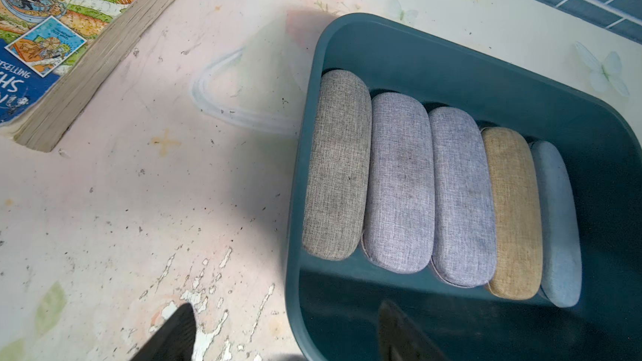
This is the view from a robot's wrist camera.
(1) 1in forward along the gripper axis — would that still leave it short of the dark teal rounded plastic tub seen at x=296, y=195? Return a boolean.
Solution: true
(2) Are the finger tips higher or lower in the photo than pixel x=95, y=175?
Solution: lower
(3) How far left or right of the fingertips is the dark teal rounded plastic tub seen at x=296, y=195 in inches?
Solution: right: 0.2
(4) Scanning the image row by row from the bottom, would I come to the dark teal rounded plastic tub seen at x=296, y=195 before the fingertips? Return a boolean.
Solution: false
